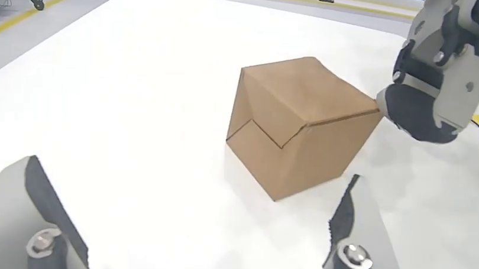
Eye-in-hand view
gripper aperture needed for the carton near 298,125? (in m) 0.119
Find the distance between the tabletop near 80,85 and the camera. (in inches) 13.1
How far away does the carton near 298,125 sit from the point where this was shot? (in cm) 19.2
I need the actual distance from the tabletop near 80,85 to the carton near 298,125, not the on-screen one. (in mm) 263
